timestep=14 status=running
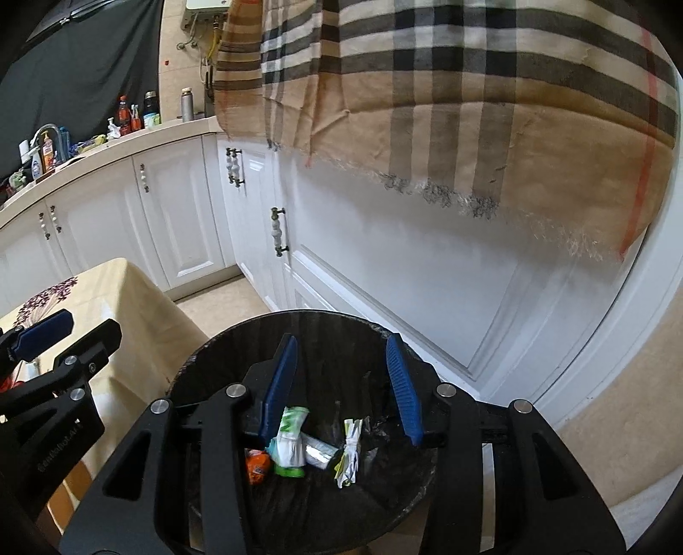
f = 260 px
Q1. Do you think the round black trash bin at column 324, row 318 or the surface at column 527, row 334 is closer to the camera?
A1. the surface at column 527, row 334

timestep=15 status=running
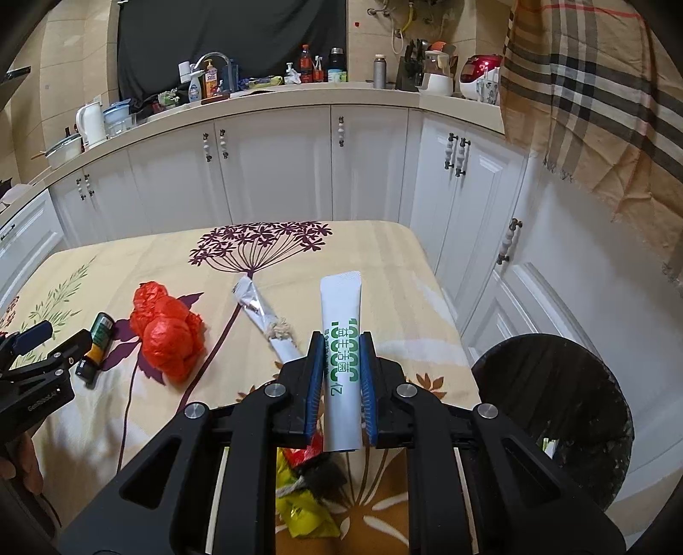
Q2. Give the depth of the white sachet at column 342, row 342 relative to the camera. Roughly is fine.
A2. 0.12 m

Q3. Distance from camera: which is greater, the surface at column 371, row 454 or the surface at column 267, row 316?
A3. the surface at column 267, row 316

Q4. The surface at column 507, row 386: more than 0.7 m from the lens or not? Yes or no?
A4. no

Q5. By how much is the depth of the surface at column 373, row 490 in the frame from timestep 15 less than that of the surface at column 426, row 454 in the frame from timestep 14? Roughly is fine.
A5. 0.08 m

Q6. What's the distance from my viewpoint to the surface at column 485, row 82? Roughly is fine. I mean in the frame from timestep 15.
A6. 0.57 m

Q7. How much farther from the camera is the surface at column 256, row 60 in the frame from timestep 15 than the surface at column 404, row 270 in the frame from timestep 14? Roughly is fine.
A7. 0.71 m

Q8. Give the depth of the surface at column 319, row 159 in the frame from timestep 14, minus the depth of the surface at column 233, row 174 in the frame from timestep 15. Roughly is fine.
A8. -0.65 m

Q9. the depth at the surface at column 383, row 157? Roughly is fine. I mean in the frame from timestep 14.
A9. 0.22 m

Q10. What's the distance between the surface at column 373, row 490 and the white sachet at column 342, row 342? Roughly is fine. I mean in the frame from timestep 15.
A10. 0.09 m

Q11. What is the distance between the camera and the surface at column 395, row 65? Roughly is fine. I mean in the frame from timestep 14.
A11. 0.16 m

